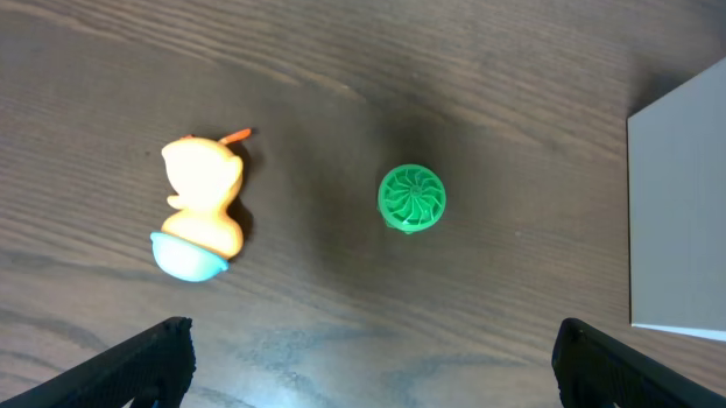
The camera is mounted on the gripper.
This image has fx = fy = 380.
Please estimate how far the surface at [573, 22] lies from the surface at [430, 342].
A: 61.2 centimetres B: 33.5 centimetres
B

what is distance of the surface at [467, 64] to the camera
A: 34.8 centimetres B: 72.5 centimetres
A

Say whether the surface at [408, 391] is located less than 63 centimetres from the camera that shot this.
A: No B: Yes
B

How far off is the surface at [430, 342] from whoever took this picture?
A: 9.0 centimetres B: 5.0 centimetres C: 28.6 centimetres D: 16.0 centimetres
C

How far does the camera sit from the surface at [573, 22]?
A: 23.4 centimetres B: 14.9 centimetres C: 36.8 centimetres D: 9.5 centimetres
C

